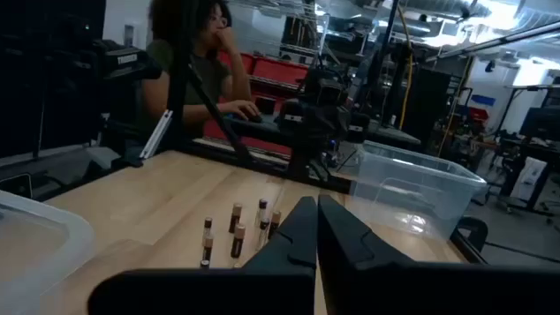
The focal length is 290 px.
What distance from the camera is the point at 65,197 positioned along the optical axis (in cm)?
47.1

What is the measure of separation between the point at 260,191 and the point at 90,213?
1.096 feet

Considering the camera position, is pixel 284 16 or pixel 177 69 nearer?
pixel 177 69

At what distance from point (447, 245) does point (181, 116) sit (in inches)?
26.82

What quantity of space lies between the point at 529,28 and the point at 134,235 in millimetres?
5392

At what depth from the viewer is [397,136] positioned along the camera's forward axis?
100.8cm

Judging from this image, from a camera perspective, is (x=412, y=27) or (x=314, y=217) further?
(x=412, y=27)

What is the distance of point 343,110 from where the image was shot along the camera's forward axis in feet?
1.876

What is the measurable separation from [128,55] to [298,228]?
0.930 meters

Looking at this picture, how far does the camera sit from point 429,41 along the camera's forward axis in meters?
4.748

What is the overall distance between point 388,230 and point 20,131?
2622 mm

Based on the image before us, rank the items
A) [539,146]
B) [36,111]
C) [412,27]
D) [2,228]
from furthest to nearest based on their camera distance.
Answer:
[412,27] → [539,146] → [36,111] → [2,228]

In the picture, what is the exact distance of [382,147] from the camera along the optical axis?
702 millimetres

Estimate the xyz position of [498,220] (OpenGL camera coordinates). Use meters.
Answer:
(2.545, -0.730, -3.286)

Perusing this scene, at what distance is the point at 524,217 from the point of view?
3584mm

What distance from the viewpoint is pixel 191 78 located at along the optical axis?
2.328 feet

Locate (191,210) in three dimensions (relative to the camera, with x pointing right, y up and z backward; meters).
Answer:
(-0.159, -0.095, -0.515)

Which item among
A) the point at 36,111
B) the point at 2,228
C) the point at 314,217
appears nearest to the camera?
the point at 314,217

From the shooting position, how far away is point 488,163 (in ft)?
13.319

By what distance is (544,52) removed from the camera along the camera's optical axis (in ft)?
13.742

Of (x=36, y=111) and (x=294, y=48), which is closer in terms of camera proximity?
(x=36, y=111)

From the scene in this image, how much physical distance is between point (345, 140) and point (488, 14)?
4987mm

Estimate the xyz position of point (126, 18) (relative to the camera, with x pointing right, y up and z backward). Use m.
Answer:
(-1.865, 1.687, -3.495)
